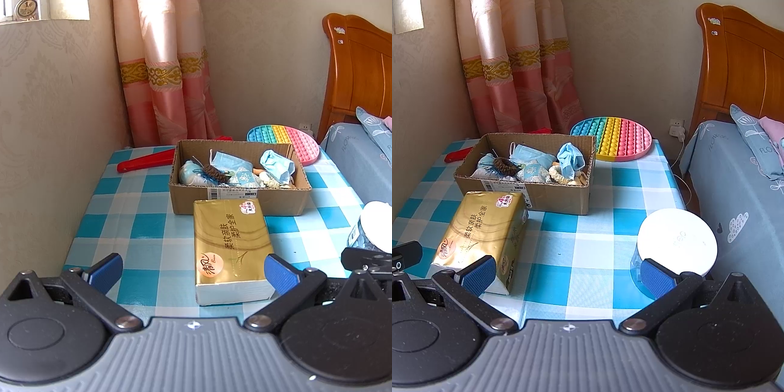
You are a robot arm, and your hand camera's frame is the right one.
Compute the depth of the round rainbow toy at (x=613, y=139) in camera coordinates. Maybe 51.3 centimeters.
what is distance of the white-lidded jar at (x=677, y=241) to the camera The camera is 23.6 centimeters from the white-lidded jar at (x=677, y=241).
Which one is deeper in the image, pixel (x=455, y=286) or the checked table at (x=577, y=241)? The checked table at (x=577, y=241), by depth.
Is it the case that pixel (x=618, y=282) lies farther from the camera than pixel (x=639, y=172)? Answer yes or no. No
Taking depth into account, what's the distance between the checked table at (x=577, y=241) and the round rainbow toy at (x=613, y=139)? I get 28.6 centimeters.
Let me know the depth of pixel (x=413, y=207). It's roughly 36.5 centimeters from the lens.
